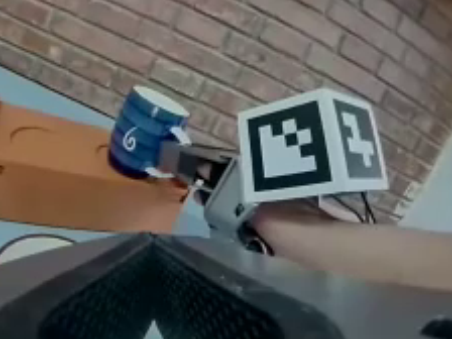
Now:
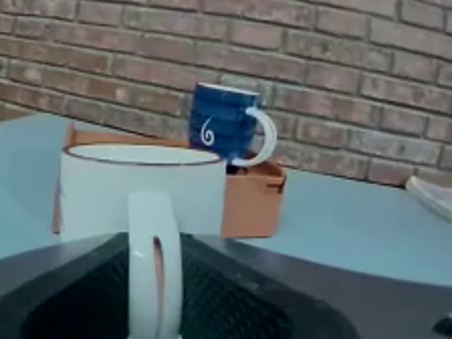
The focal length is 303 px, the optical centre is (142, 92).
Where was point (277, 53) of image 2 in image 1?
[216, 51]
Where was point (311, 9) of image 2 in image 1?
[260, 18]
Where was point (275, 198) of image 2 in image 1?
[176, 206]
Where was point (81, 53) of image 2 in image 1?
[21, 0]
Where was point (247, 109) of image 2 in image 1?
[172, 128]
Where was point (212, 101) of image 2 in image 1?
[143, 113]
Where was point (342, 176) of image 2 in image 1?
hidden
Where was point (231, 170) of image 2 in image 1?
[140, 175]
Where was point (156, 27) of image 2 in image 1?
out of view
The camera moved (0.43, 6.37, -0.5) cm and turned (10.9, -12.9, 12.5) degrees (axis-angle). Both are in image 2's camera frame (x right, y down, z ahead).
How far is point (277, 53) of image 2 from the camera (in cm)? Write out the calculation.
Same point in image 1: (216, 51)
Lens distortion: too large to triangulate
Depth ≈ 60.0 cm
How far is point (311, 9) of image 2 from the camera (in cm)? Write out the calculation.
Same point in image 1: (260, 18)
Lens distortion: too large to triangulate
Depth ≈ 57.6 cm
